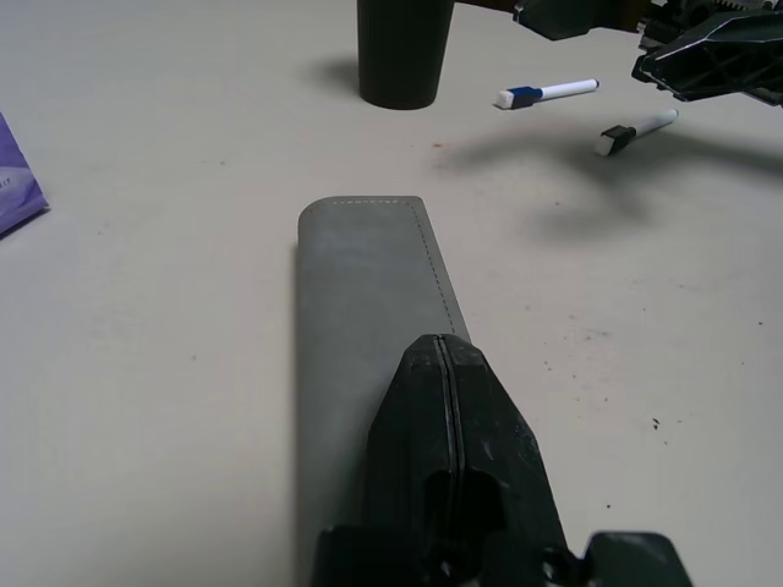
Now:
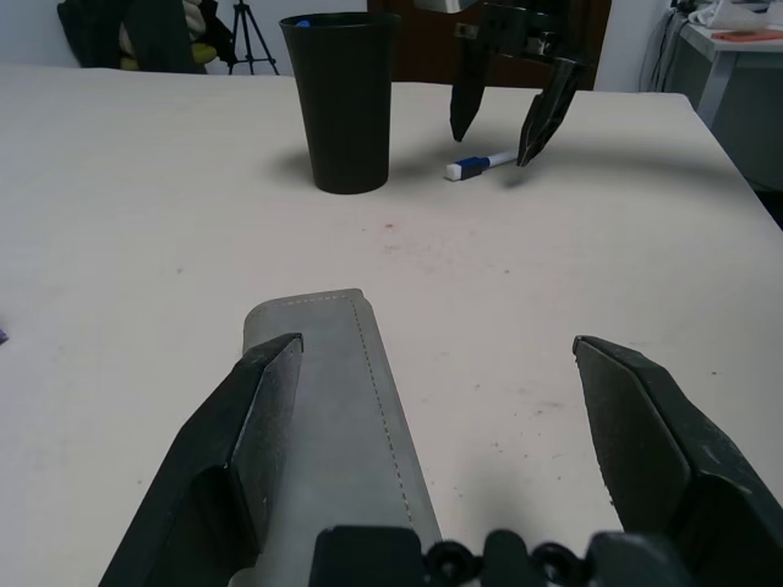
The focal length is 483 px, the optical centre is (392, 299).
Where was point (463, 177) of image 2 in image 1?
[513, 107]
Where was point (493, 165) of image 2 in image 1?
[545, 98]
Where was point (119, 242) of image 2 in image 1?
[158, 129]
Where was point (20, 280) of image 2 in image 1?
[57, 154]
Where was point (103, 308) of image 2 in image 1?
[146, 191]
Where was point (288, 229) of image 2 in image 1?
[333, 136]
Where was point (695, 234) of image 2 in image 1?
[749, 191]
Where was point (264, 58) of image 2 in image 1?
out of view
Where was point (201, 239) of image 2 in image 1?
[243, 135]
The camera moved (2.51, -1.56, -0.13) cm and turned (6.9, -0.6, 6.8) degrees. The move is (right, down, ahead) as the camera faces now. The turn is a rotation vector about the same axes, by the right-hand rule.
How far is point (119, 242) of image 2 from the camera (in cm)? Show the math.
In image 1: (158, 129)
Lens distortion: small
Without the rotation = (158, 129) rotated by (-6.9, 0.6, -6.8) degrees = (157, 220)
Shift in x = 157 - 119 = 38 px
Pixels from centre = 157 - 392 = -235 px
Depth = (focal length * move right - pixels from centre * move ahead) / shift = (483 * 2.51 - (-235) * (-0.13)) / 38 = (1212.33 - 30.55) / 38 = 1181.78 / 38 = 31.1 cm
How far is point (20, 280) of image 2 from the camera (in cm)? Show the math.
In image 1: (57, 154)
Lens distortion: small
Without the rotation = (57, 154) rotated by (-6.9, 0.6, -6.8) degrees = (61, 255)
Shift in x = 61 - 20 = 41 px
Pixels from centre = 61 - 392 = -331 px
Depth = (focal length * move right - pixels from centre * move ahead) / shift = (483 * 2.51 - (-331) * (-0.13)) / 41 = (1212.33 - 43.03) / 41 = 1169.3 / 41 = 28.5 cm
